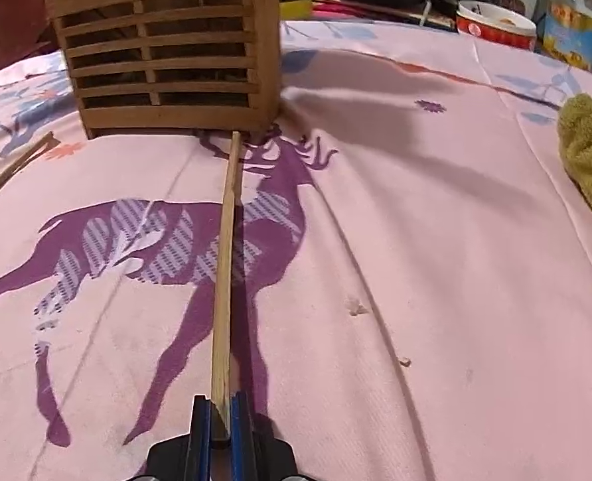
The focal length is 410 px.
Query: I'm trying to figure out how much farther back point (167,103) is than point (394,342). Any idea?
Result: 11.6 centimetres.
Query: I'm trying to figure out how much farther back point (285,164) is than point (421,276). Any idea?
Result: 6.5 centimetres.
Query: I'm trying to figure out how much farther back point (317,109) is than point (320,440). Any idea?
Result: 17.6 centimetres.
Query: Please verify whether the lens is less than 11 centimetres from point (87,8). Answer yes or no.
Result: No.
